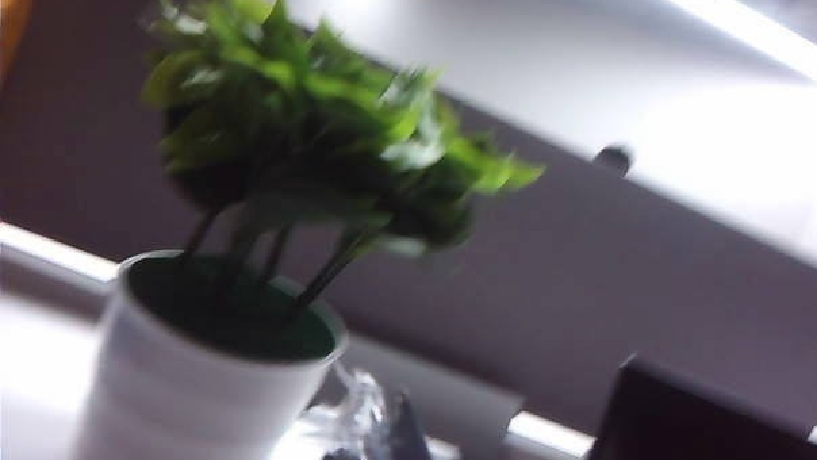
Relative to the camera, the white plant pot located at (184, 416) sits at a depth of 361 mm.
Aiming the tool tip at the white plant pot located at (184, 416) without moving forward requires 144 mm to the left and 223 mm down.
